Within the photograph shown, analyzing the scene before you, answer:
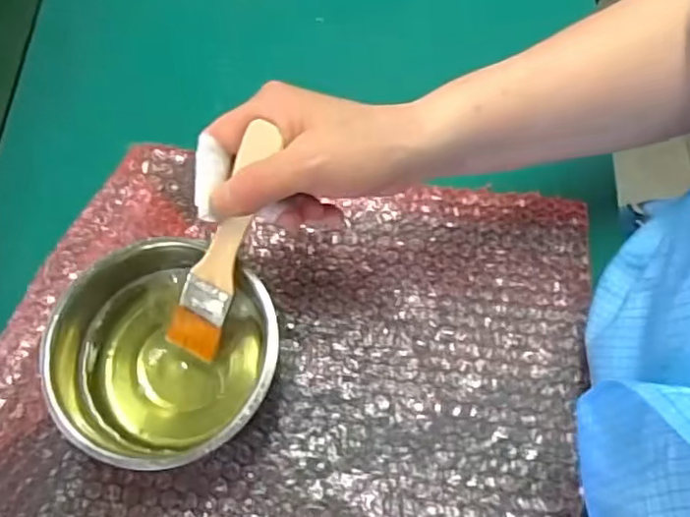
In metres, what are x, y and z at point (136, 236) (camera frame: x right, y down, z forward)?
(-0.141, -0.015, 0.406)

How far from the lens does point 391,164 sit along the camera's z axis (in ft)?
0.976

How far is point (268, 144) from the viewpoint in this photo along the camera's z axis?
0.972 ft

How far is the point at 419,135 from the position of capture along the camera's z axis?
29.9cm

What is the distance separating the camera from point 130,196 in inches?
15.71

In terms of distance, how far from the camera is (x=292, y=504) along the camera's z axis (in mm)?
357

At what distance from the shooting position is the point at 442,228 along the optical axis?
0.420m

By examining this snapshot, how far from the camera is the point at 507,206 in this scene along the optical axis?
1.392 feet

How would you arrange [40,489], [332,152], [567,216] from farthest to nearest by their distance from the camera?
[567,216], [40,489], [332,152]

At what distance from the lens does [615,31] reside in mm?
318

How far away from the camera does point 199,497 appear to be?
1.167 feet

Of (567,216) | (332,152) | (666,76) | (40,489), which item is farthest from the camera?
(567,216)

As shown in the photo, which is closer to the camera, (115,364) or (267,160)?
(267,160)

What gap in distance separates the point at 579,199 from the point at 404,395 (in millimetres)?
193

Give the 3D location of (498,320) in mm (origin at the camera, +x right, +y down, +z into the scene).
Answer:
(102, 41, 398)

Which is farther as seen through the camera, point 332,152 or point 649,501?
point 332,152

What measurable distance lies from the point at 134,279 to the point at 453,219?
216 millimetres

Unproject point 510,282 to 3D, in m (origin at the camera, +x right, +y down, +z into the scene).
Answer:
(0.112, 0.016, 0.408)

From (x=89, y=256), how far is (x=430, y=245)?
0.746 feet

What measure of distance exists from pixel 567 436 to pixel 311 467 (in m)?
0.159

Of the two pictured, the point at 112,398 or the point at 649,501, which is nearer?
the point at 649,501

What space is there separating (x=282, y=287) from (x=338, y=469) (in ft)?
0.398

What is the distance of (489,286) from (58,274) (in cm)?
28.2
